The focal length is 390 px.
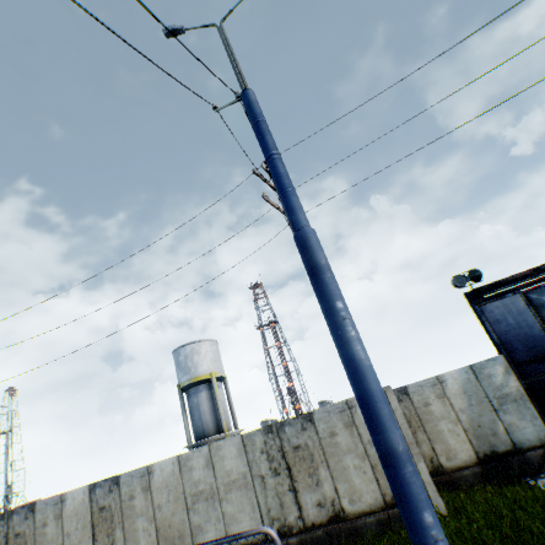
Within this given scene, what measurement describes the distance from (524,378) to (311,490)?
27.8ft

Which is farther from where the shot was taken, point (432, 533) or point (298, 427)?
point (298, 427)

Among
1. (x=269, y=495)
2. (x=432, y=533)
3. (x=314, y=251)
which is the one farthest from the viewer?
(x=269, y=495)

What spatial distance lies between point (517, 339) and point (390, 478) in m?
13.8

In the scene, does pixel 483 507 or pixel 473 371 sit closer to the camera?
pixel 483 507

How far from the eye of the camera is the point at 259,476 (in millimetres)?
13207

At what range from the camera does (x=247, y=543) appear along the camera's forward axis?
503 inches

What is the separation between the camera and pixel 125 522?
13864mm

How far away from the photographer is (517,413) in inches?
584

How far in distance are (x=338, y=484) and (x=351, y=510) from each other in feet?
2.27

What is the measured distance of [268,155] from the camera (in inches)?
214

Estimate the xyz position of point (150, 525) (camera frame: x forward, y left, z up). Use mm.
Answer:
(13624, 4139, -8244)

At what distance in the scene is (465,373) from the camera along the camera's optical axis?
15.6 meters

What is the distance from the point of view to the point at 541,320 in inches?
611

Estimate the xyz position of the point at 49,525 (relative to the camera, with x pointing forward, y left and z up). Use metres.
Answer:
(14.51, 8.11, -9.00)

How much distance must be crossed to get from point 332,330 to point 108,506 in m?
13.8

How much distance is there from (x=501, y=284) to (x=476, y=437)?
579cm

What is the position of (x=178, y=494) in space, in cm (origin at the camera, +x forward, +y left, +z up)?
(1369, 323, -725)

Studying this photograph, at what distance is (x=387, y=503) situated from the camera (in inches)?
479

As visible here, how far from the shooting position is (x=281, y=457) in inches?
520

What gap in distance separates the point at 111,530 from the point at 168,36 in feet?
50.4

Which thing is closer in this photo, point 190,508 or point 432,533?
point 432,533

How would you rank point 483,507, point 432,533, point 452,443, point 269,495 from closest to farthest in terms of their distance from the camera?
1. point 432,533
2. point 483,507
3. point 269,495
4. point 452,443
